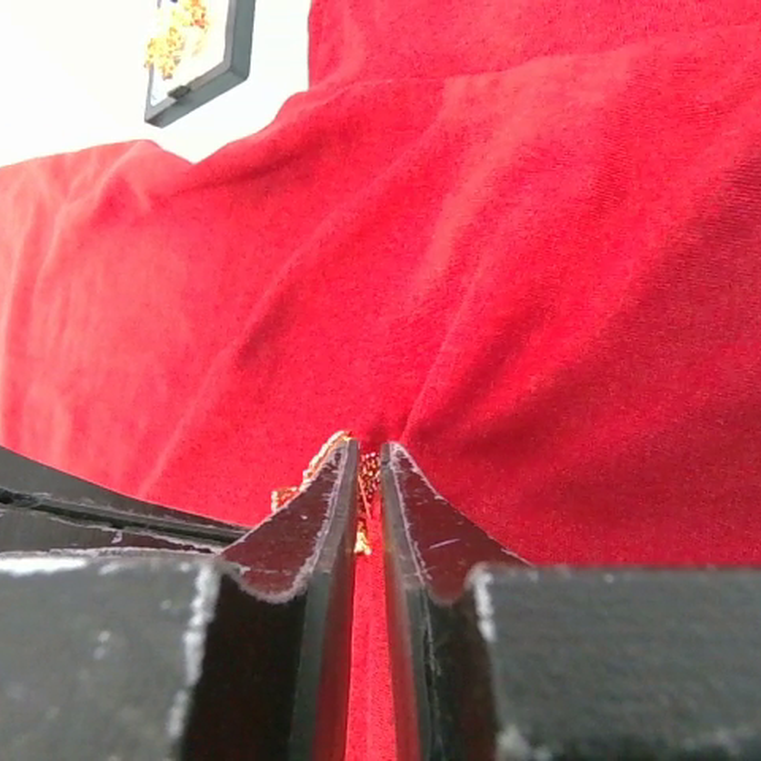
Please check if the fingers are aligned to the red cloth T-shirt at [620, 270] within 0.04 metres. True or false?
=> false
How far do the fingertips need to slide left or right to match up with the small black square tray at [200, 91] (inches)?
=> left: 3 inches
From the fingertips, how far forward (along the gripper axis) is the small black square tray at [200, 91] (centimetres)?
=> 18 centimetres
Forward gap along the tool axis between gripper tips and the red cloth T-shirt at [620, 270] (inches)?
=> 1 inch
